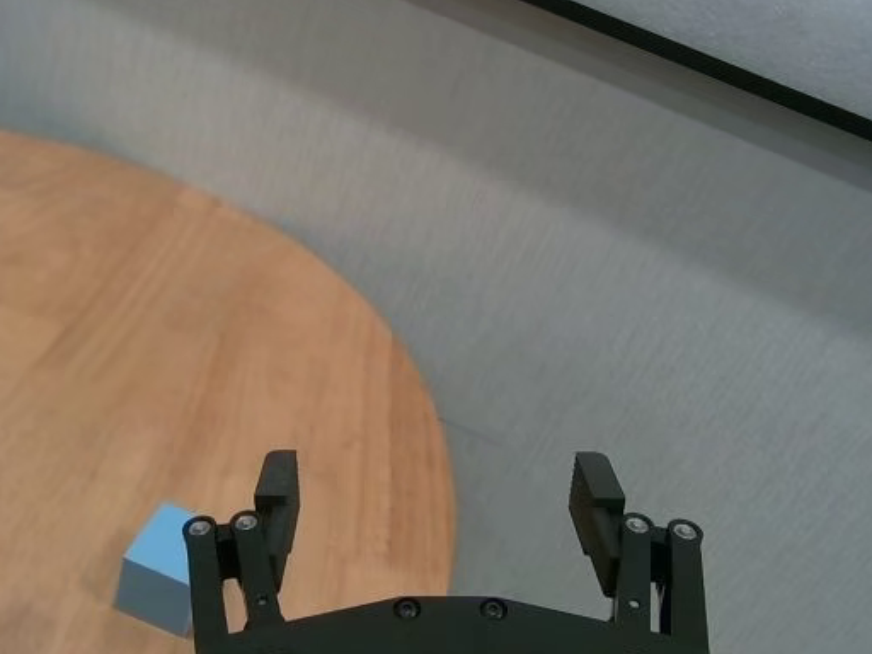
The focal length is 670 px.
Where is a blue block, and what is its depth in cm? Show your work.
Pixel: (155, 591)
Edges: (152, 623), (155, 512)
Span in pixels = sqrt((155 - 152)**2 + (623 - 512)**2) = 111 px
Actual span ~ 4.0 cm
Distance = focal length * actual span / span in pixels = 670 * 4.0 / 111 = 24.1 cm
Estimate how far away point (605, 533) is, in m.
0.14
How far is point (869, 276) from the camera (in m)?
0.48
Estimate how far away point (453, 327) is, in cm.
58.5
